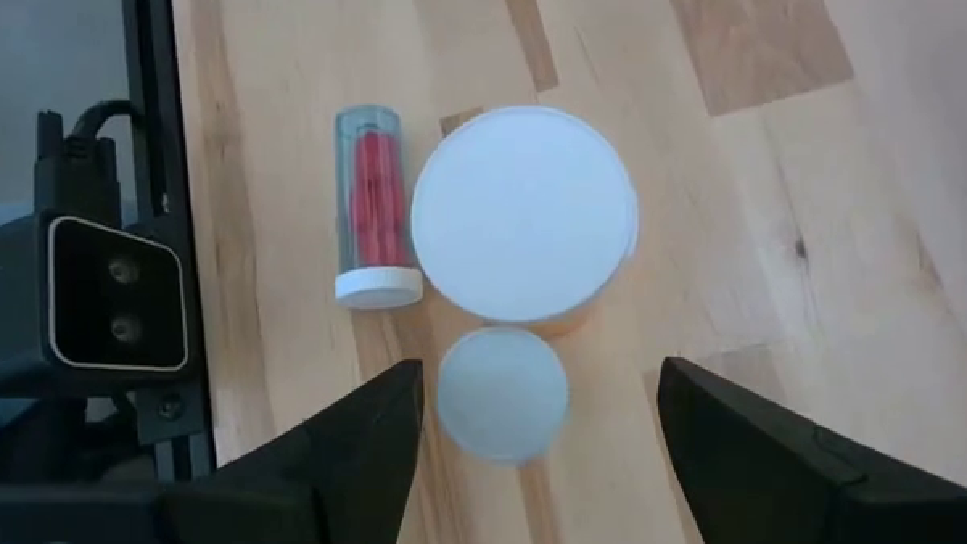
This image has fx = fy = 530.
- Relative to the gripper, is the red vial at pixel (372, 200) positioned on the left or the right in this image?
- left
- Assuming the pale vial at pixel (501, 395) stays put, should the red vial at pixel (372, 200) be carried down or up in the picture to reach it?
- down
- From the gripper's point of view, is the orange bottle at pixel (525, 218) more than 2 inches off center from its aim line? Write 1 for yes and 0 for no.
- 0
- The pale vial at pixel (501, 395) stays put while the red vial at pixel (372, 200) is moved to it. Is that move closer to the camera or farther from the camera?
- closer
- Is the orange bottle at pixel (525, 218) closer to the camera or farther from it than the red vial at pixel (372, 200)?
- closer
